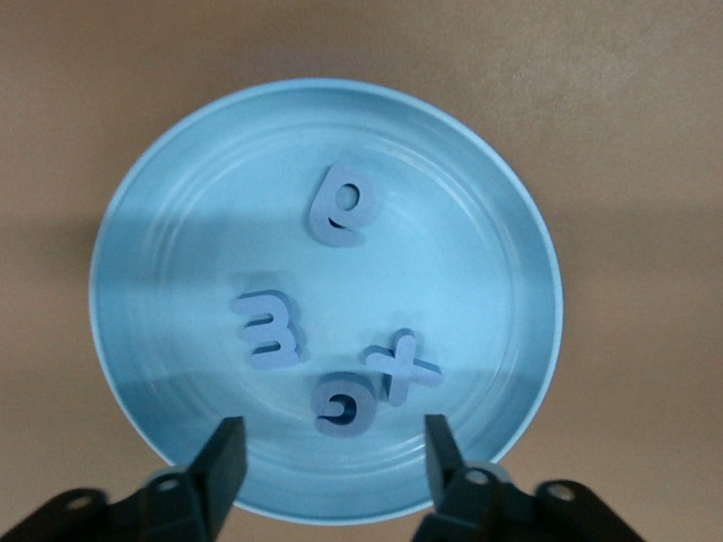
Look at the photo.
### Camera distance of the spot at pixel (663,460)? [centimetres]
That's 22.3 centimetres.

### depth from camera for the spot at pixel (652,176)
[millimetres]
Approximately 187 millimetres.

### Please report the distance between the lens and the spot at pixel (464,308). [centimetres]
I'd say 19.7 centimetres.

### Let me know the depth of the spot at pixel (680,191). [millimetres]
It's about 189 millimetres away.

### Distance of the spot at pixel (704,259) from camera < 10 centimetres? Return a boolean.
False

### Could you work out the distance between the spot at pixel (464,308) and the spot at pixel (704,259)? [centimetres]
I'd say 11.1 centimetres.

